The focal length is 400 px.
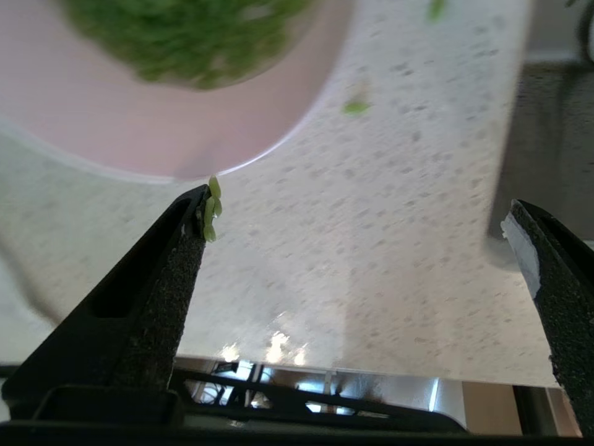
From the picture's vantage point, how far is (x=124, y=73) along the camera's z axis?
14.3 cm

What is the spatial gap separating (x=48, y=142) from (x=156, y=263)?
0.249ft

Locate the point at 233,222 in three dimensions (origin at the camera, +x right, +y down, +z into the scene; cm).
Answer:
(-3.0, 0.0, 19.1)

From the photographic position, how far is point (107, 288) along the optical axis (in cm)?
8.3

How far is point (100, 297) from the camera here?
8.1cm

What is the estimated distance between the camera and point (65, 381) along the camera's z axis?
6.5cm

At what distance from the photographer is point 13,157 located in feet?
0.608

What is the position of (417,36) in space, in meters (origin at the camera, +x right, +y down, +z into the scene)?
(0.037, -0.058, 0.120)

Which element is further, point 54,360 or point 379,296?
point 379,296

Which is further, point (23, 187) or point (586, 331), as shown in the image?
point (23, 187)

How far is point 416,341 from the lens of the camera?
221 millimetres

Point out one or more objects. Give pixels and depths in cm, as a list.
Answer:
- bowl (132, 118): 14.7 cm

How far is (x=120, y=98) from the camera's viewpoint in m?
0.145

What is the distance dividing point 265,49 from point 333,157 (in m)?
0.046

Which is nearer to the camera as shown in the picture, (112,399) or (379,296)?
(112,399)

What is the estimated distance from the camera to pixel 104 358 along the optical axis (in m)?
0.068

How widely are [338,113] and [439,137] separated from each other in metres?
0.037

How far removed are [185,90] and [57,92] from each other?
0.041 m
